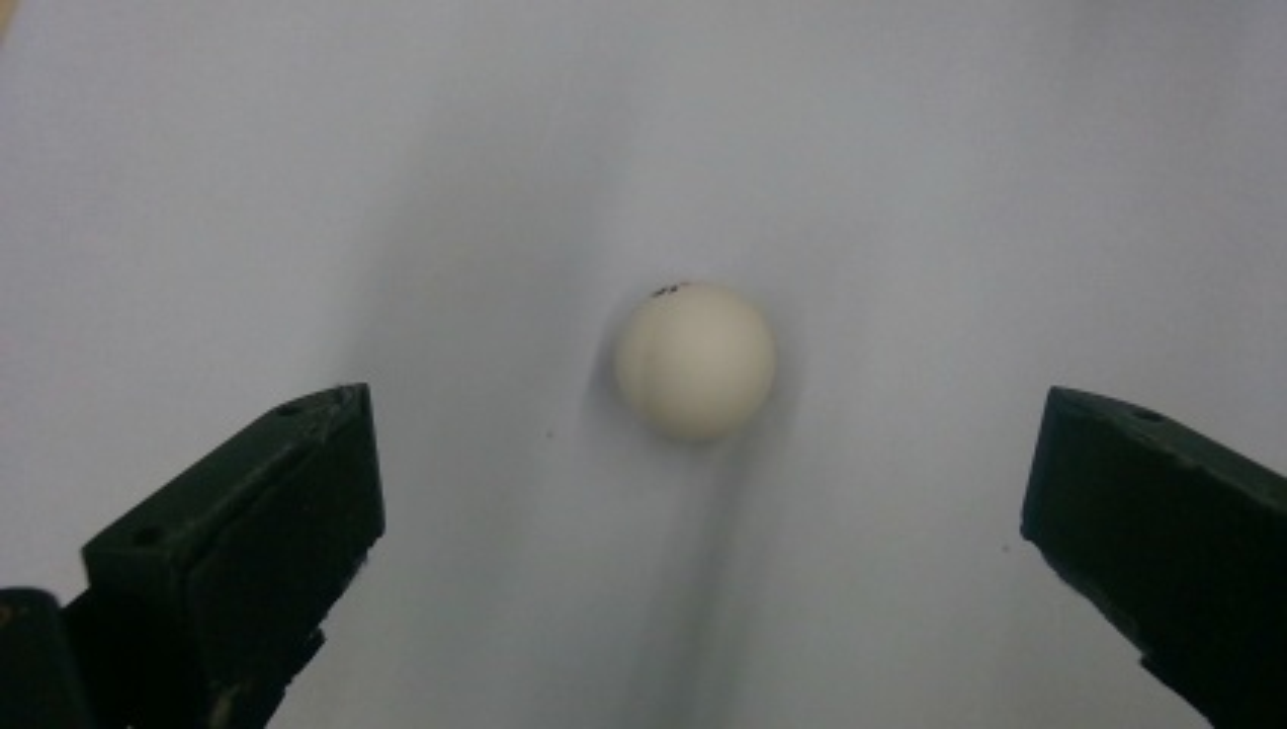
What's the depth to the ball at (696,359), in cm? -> ~15 centimeters
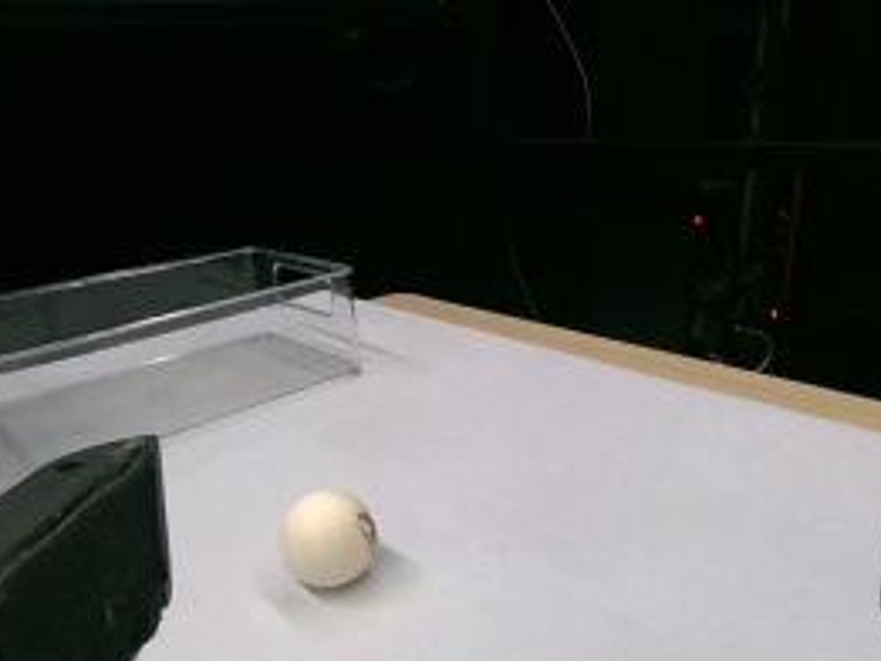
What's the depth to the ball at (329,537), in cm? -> ~29 centimeters
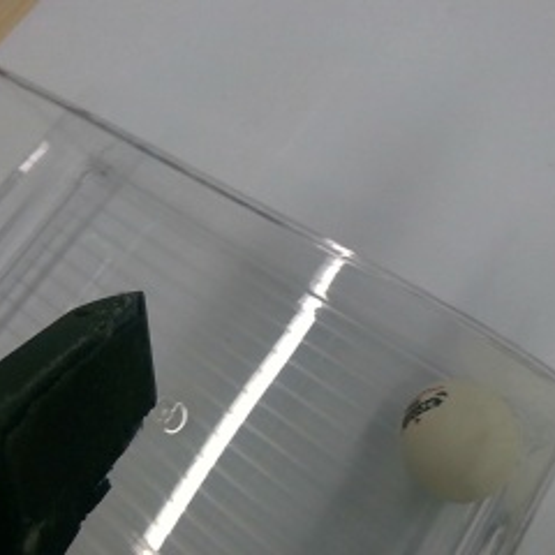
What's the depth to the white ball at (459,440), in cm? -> ~16 centimeters
